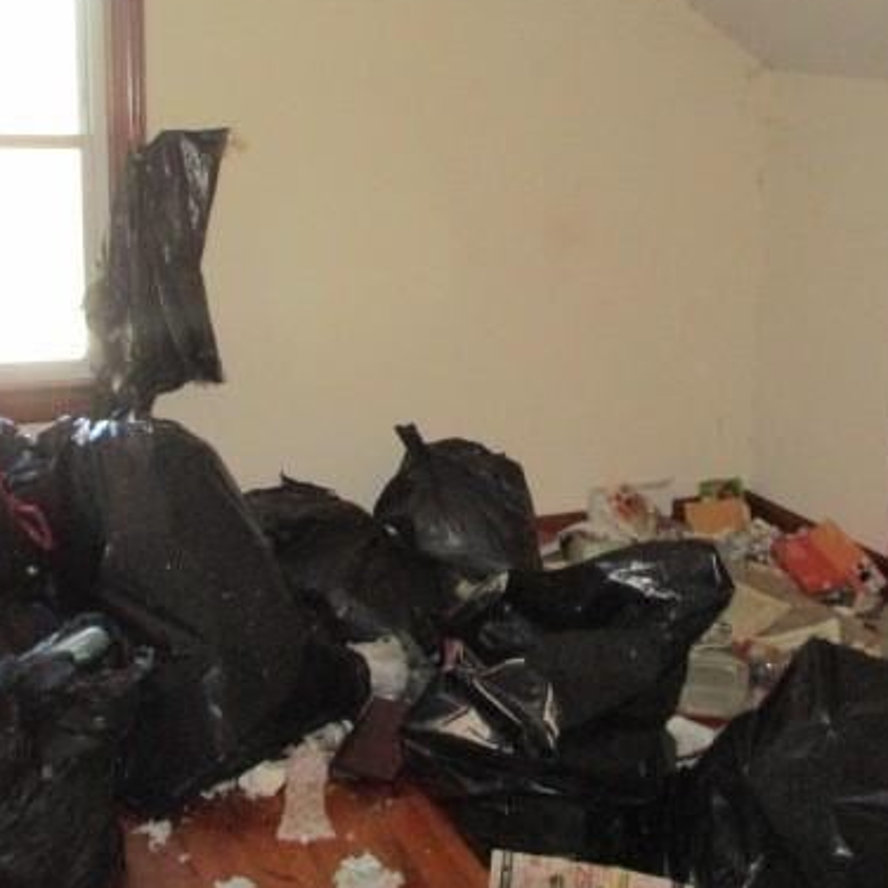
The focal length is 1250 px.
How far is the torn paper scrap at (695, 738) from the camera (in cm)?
273.0
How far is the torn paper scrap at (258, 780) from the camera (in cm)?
238.1
